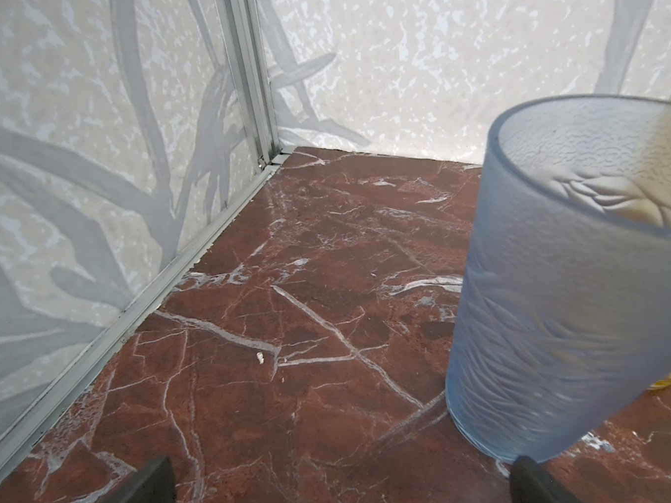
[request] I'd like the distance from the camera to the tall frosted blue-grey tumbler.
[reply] About 0.127 metres
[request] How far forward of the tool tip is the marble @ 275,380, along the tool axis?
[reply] About 0.102 metres
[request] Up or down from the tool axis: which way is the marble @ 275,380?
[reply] Down
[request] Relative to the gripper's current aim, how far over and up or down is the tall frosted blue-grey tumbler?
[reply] Right by 0.118 metres, up by 0.055 metres
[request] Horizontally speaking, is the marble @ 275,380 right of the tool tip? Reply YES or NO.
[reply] NO
